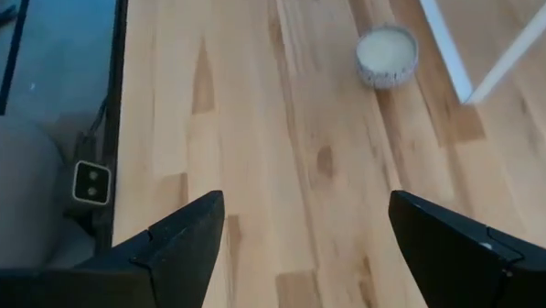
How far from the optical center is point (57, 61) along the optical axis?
5.743 ft

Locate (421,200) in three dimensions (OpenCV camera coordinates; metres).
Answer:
(0.047, 0.015, 0.093)

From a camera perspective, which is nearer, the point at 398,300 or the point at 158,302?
the point at 158,302

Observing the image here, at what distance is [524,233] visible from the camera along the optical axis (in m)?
0.24

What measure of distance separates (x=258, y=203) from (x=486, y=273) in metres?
0.26

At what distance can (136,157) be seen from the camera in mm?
367

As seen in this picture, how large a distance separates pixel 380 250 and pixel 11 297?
0.27m

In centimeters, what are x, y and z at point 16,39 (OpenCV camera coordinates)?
(-164.0, -72.7, 194.1)

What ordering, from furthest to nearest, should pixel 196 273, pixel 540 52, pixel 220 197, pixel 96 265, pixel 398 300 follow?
pixel 540 52, pixel 398 300, pixel 220 197, pixel 196 273, pixel 96 265

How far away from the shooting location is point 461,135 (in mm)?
275

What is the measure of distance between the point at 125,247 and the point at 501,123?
324 mm

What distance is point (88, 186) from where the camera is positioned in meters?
0.32

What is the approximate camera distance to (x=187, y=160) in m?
0.35

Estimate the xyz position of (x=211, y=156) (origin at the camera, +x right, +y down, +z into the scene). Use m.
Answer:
(-0.069, 0.003, 0.340)

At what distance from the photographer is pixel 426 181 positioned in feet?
0.89

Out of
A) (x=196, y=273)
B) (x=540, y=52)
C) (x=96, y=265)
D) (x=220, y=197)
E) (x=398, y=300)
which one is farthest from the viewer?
(x=540, y=52)

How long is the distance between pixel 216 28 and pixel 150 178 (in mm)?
212

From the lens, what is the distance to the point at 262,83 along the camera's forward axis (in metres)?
0.35

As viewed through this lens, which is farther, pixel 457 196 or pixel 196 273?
pixel 457 196

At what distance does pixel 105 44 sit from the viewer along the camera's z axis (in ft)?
1.46

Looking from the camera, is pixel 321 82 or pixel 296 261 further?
pixel 321 82

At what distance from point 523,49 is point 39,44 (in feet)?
7.79

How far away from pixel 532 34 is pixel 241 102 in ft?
0.87
